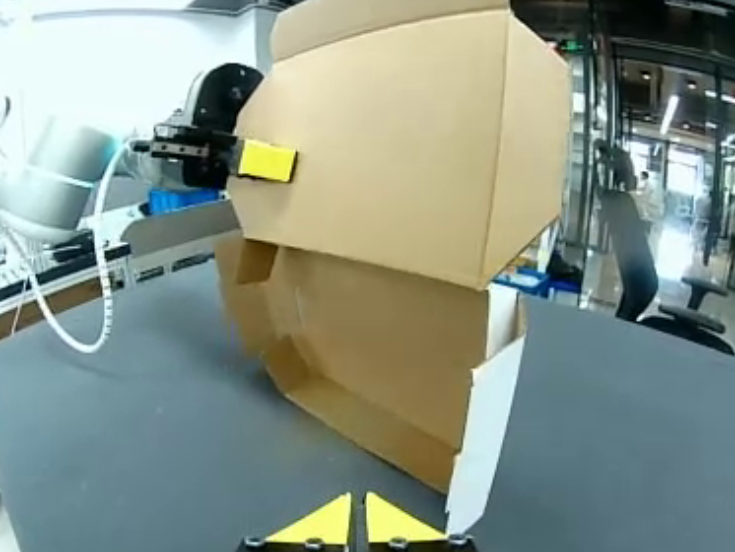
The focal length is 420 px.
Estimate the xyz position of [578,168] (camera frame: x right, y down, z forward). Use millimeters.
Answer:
(1387, -771, 2464)

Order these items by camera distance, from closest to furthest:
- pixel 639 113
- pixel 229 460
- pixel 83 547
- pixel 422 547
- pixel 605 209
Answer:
1. pixel 422 547
2. pixel 83 547
3. pixel 229 460
4. pixel 605 209
5. pixel 639 113

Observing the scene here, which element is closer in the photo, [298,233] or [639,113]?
[298,233]

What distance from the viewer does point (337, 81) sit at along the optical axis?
233mm

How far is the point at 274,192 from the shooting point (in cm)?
27.7

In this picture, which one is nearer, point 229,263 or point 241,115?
point 241,115

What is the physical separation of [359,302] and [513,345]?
133 mm

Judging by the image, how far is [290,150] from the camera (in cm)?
25.8

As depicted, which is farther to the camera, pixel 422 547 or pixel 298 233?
pixel 298 233

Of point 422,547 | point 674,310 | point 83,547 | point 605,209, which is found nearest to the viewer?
point 422,547

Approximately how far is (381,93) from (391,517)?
200 mm

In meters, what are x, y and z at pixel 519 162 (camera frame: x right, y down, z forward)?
(0.062, -0.049, 0.161)

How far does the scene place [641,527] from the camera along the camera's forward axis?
0.193 meters

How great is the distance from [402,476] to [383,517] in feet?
0.617

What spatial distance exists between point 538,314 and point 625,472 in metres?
0.327

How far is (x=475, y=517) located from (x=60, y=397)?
0.425 m

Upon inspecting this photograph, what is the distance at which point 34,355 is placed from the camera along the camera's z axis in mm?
440

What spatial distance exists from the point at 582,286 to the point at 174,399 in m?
2.577

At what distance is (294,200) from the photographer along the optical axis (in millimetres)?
263

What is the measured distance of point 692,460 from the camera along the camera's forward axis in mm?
247

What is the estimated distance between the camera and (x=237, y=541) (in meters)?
0.202

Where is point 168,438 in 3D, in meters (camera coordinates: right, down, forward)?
(-0.167, 0.129, 0.296)

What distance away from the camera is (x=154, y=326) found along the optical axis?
0.529 meters
